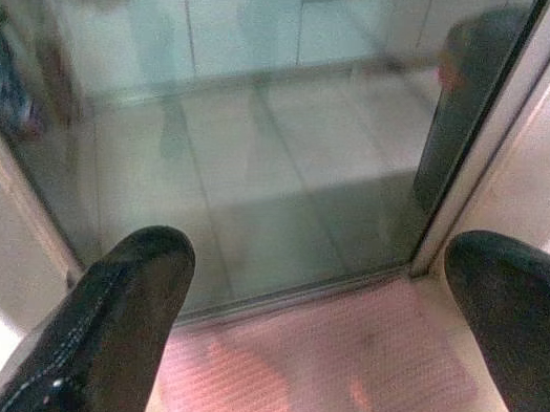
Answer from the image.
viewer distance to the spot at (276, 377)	0.758 m.
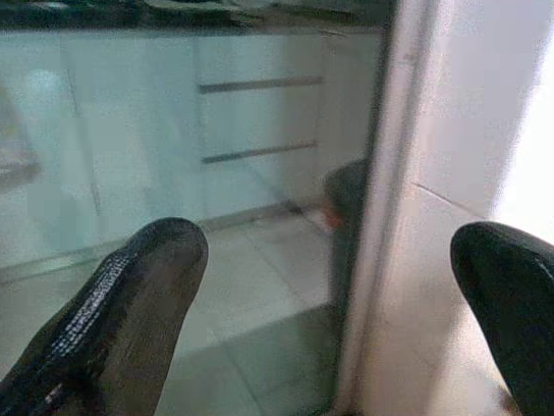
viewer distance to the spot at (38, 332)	0.063 m.
